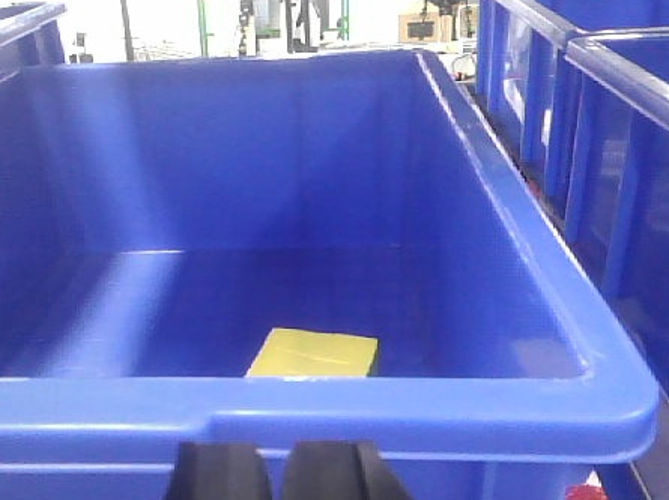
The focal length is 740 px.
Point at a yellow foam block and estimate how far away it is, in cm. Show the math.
Position in the image: (313, 352)
Edge pixels: (259, 351), (376, 360)
Apparent span = sqrt((376 - 259)**2 + (360 - 351)**2) = 117 px
Real span ~ 6.4 cm
Depth = focal length * real span / apparent span = 740 * 6.4 / 117 = 40.5 cm
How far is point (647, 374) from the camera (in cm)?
19.7
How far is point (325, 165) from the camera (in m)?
0.632
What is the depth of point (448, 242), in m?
0.427
